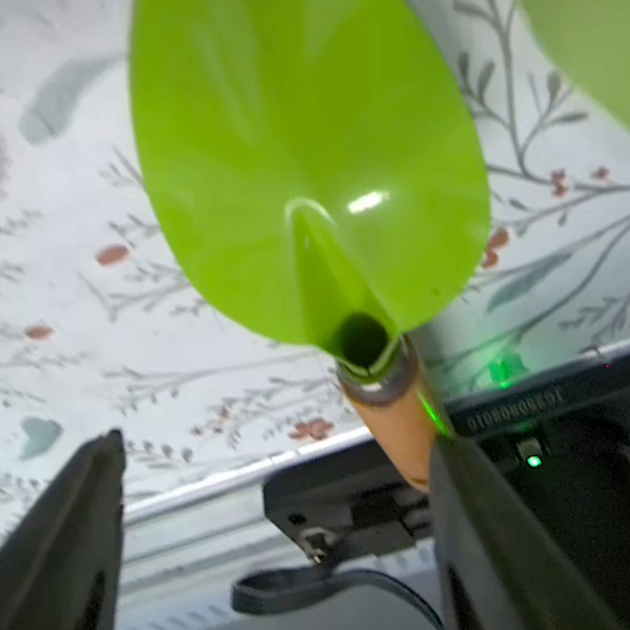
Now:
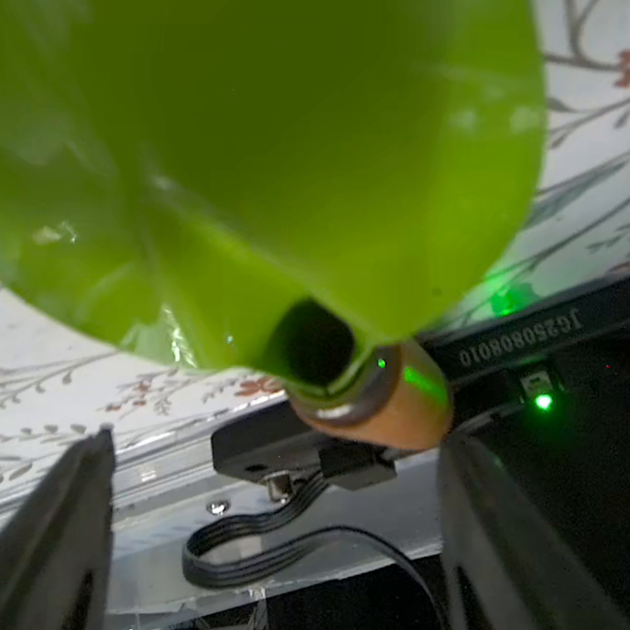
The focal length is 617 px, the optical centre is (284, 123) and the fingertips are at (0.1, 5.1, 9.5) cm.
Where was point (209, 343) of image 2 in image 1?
[300, 317]
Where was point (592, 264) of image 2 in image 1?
[566, 343]
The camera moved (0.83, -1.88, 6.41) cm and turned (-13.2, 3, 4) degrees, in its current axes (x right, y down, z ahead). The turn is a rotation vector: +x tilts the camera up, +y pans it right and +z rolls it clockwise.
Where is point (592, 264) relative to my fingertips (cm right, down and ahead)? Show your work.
In image 1: (566, 343)
Lens distortion: small, but non-square pixels can throw off triangulation
Depth ≈ 14.9 cm
Right of the camera ≈ 7.5 cm
Down from the camera ≈ 3.2 cm
Offset = (right, down, depth) - fingertips = (7.5, 3.2, 14.9) - (0.1, 5.1, 9.5) = (7.4, -1.9, 5.4) cm
Is that point where the fingertips would close? no
